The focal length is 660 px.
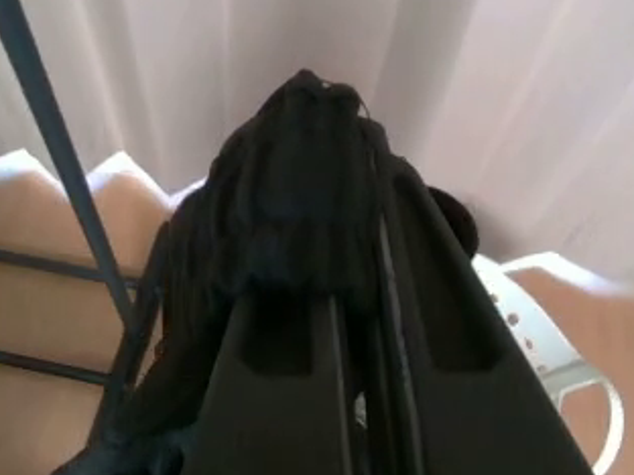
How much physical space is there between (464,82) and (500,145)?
0.143 meters

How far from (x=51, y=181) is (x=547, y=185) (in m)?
0.850

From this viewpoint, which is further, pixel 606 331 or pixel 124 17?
pixel 606 331

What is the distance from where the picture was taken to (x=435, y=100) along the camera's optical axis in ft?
2.737

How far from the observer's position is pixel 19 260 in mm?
1099

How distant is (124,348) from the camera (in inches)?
40.36

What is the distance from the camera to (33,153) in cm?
111.7

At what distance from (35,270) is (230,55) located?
1.715 ft

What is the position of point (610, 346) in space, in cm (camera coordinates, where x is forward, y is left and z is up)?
(114.3, -49.8, -18.3)

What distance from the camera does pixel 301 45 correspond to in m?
0.794

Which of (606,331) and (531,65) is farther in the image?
(606,331)

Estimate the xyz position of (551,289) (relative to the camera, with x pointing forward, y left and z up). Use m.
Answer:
(1.183, -0.414, -0.090)

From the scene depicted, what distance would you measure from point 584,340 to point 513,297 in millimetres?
368

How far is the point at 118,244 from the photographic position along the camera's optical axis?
1.137m

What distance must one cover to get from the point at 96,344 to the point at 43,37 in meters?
0.480

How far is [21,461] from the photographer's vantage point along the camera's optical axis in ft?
3.158

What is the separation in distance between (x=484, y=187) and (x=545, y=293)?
0.939 feet

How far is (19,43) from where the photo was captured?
462 millimetres

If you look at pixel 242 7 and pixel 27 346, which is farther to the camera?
pixel 27 346

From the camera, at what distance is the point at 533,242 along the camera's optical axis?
1131 millimetres

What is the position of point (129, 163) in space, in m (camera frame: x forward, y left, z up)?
(1.170, 0.337, 0.134)
